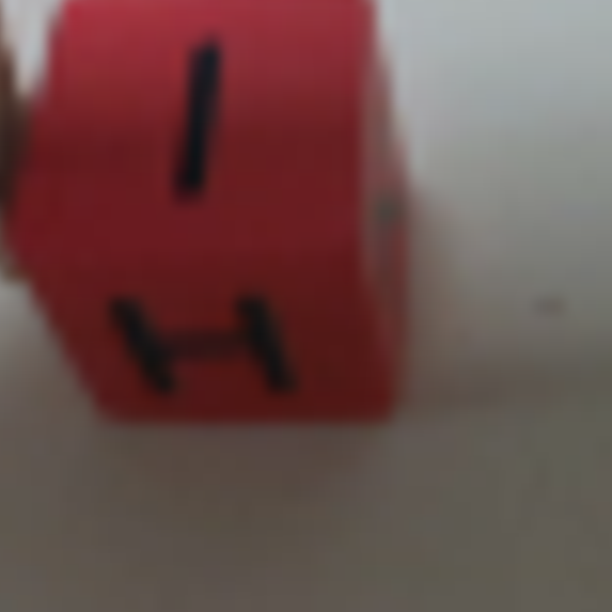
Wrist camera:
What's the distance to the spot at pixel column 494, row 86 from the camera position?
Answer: Approximately 0.207 meters.
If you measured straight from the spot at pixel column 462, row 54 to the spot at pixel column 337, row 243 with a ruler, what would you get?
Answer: Close to 0.068 meters.
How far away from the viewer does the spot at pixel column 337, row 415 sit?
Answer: Around 0.185 meters.
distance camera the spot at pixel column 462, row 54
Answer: Estimated at 0.210 meters.
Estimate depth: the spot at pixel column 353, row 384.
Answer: That's 0.177 meters.
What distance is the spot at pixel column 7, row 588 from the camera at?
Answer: Maybe 0.184 meters.
